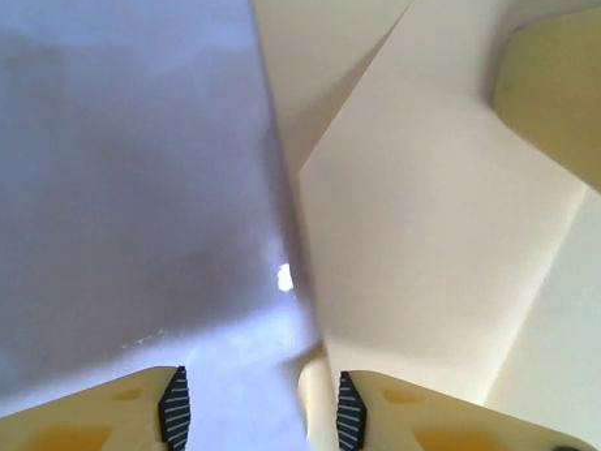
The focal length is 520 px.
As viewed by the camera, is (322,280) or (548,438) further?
(322,280)

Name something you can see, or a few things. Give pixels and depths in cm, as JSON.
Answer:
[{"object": "plane", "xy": [317, 400], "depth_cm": 12.8}]

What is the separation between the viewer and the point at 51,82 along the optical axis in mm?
84

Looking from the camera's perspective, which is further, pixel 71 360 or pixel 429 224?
pixel 429 224

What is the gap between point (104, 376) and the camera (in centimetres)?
10.4

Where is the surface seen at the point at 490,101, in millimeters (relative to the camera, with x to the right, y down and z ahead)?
(44, -29, 120)

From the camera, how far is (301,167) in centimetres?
10.8

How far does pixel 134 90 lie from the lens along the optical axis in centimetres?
9.0

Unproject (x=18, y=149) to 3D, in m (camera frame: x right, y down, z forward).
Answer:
(-0.049, -0.013, 0.085)

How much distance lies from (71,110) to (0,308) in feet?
0.130

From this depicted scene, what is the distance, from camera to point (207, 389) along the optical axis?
11.5 cm

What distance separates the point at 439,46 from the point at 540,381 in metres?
0.105

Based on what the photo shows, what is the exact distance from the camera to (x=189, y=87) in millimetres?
94

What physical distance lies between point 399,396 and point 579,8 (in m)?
0.102

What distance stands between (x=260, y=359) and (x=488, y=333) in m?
0.066

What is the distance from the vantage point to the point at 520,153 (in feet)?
0.421

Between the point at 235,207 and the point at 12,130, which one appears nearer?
the point at 12,130

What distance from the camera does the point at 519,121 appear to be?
0.103 metres
